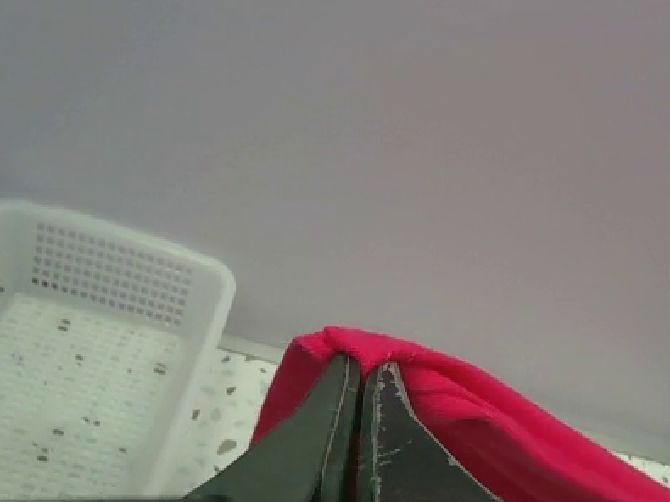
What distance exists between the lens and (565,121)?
55.5 cm

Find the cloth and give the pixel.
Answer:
(524, 443)

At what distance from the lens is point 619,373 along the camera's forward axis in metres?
0.762

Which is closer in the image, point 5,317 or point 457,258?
point 457,258

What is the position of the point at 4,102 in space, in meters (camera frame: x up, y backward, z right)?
(0.134, -0.627, -0.297)

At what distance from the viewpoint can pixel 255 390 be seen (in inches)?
29.32

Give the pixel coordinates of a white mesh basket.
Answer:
[33,358]

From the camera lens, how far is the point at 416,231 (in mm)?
658

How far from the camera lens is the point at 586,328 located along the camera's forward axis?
0.718 metres

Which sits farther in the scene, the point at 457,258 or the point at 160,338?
the point at 160,338

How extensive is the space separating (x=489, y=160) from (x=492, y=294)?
17.2cm

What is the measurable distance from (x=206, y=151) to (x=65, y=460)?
1.035ft

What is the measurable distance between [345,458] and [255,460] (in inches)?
0.47

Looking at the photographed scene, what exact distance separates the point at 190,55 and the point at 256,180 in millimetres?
131

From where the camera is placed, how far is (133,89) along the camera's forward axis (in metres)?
0.598

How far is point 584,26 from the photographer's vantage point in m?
0.500

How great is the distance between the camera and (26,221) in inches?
27.64

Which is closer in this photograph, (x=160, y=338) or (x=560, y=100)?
(x=560, y=100)

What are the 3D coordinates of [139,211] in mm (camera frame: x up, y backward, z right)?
(40, -691, -196)
